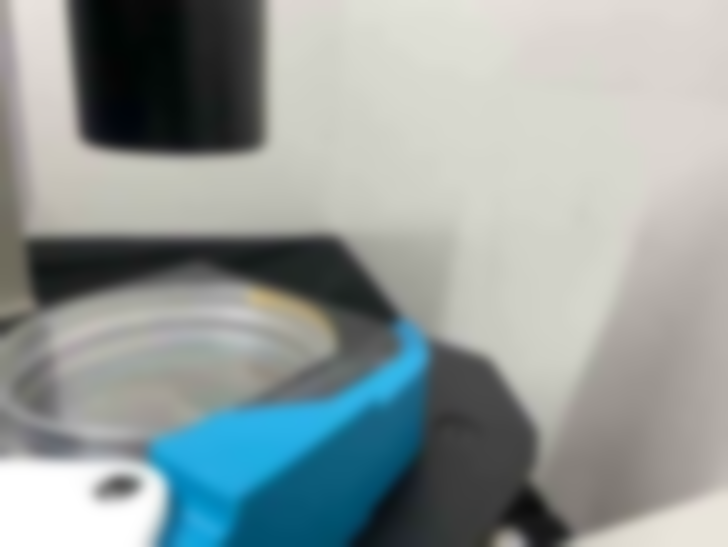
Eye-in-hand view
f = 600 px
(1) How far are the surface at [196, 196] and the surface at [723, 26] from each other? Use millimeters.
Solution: 594 millimetres
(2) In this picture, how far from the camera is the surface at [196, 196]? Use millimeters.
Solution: 747 millimetres
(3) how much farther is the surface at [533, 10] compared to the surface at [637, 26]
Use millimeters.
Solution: 81 millimetres
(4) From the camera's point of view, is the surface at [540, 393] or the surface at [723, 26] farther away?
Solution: the surface at [540, 393]
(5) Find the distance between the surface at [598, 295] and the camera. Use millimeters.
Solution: 381 millimetres
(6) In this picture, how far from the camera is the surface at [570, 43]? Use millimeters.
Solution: 382 millimetres
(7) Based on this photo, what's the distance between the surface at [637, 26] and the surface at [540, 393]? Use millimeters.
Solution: 246 millimetres
